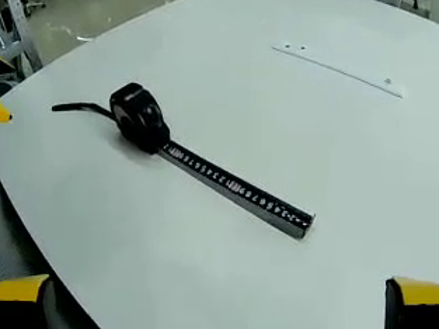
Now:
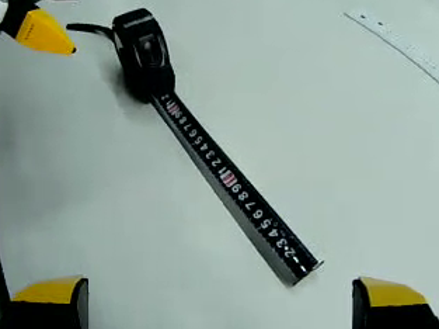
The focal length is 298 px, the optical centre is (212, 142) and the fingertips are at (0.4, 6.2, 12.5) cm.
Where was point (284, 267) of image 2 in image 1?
[293, 228]
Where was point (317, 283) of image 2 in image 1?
[317, 230]
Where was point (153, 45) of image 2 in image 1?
[152, 109]
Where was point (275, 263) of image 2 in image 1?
[286, 228]
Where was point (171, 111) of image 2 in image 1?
[175, 155]
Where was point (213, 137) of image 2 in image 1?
[212, 164]
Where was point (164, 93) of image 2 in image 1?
[165, 143]
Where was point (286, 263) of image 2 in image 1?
[293, 224]
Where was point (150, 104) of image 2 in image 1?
[156, 154]
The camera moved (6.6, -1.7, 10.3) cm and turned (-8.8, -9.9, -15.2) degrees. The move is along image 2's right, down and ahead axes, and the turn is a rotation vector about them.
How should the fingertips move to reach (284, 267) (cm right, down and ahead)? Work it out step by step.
Match in image 1: (293, 228)
Lens distortion: large, but it mostly cancels out here
Without the rotation = (293, 228) rotated by (8.8, 9.9, 15.2) degrees = (326, 209)
Parallax in y = 209 − 267 = -58 px
Pixels from centre = 209 − 142 = 67 px
Depth = (focal length × move down − pixels from centre × move ahead) / parallax = (298 × (-1.7) − 67 × 10.3) / (-58) = (-506.6 − 690.1) / (-58) = -1196.7 / (-58) = 20.6 cm
Right of the camera ≈ 5.5 cm
Down from the camera ≈ 9.5 cm
From the fingertips = (right, down, depth) − fingertips = (5.5, 9.5, 20.6) − (0.4, 6.2, 12.5) = (5.1, 3.3, 8.1) cm
Is that point where the fingertips would close? no
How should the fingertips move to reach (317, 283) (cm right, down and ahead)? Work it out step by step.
Match in image 1: (317, 230)
Lens distortion: large, but it mostly cancels out here
Without the rotation = (317, 230) rotated by (8.8, 9.9, 15.2) degrees = (350, 219)
Parallax in y = 219 − 283 = -64 px
Pixels from centre = 219 − 142 = 77 px
Depth = (focal length × move down − pixels from centre × move ahead) / parallax = (298 × (-1.7) − 77 × 10.3) / (-64) = (-506.6 − 793.1) / (-64) = -1299.7 / (-64) = 20.3 cm
Right of the camera ≈ 8.2 cm
Down from the camera ≈ 10.9 cm
From the fingertips = (right, down, depth) − fingertips = (8.2, 10.9, 20.3) − (0.4, 6.2, 12.5) = (7.8, 4.7, 7.8) cm
Is that point where the fingertips would close? no
